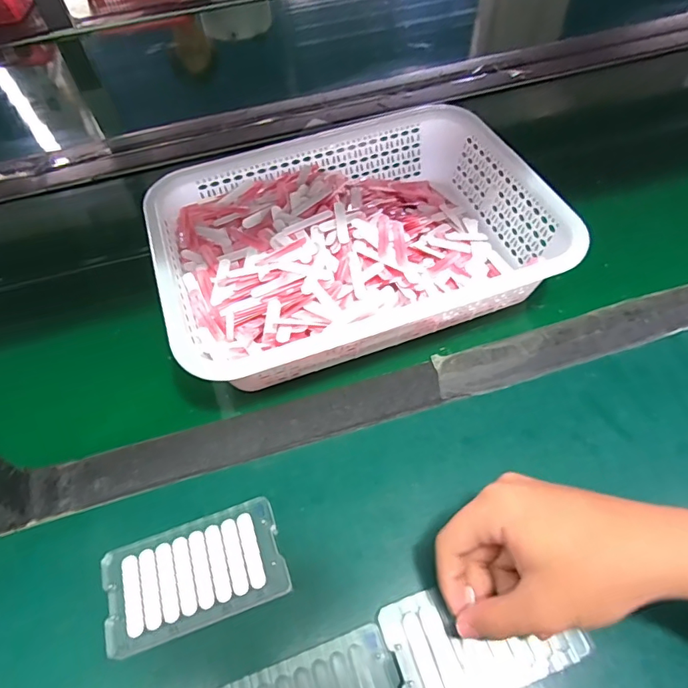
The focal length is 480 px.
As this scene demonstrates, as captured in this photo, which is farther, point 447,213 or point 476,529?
point 447,213

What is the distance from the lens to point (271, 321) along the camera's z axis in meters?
0.402

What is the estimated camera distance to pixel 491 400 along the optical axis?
41.3cm

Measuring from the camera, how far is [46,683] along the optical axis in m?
0.312

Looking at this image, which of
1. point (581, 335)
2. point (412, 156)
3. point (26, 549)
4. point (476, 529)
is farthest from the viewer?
point (412, 156)

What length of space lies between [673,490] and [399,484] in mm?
208

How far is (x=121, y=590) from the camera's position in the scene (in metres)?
0.334

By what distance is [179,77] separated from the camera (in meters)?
2.001

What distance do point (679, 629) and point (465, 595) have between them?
145 mm

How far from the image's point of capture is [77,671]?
1.022 feet

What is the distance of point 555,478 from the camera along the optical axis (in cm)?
38.1

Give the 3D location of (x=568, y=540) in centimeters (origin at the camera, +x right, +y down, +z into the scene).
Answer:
(11.7, 10.2, 25.1)

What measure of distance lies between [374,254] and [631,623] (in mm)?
328

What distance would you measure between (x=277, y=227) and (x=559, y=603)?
1.228 feet

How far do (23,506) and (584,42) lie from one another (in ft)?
3.156

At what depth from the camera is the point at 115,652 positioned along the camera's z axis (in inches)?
12.33

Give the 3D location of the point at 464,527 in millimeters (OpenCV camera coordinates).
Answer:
(71, 108, 284)

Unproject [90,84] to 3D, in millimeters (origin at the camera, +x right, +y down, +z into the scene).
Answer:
(-531, -544, 1011)

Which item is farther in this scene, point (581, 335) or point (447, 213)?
point (447, 213)

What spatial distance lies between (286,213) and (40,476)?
314mm

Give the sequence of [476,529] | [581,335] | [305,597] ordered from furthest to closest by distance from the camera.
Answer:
[581,335]
[305,597]
[476,529]

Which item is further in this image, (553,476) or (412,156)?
(412,156)

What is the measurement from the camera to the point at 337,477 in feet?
1.239
